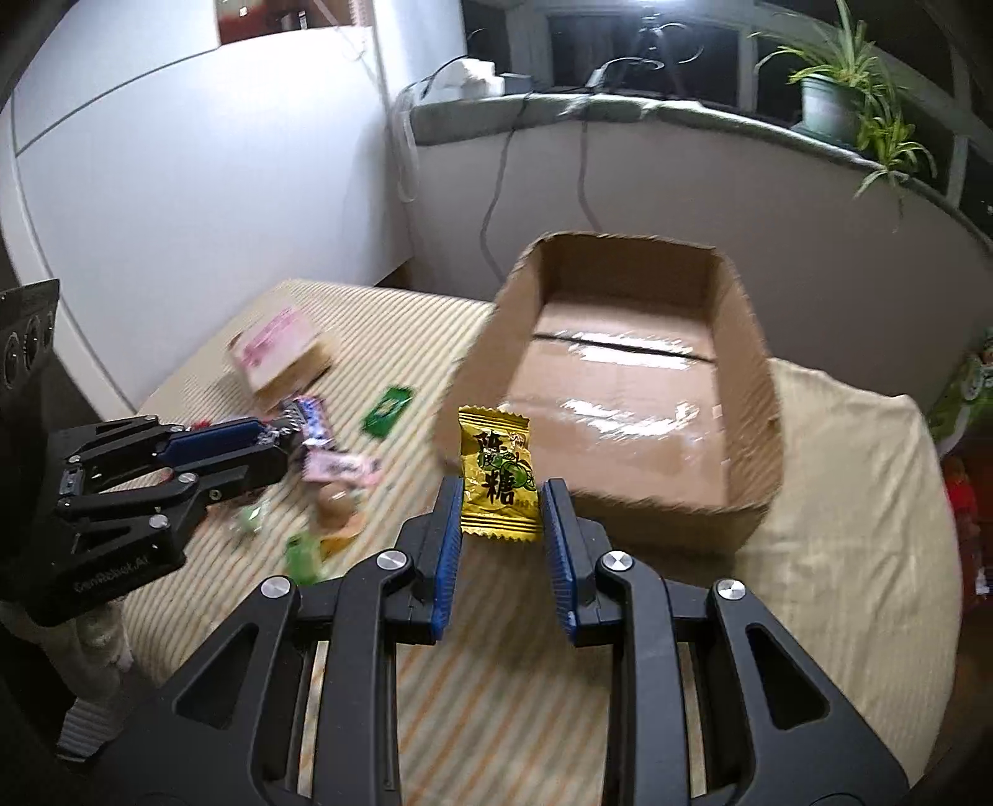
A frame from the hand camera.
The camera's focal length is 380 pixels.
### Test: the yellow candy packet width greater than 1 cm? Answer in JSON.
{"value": true}

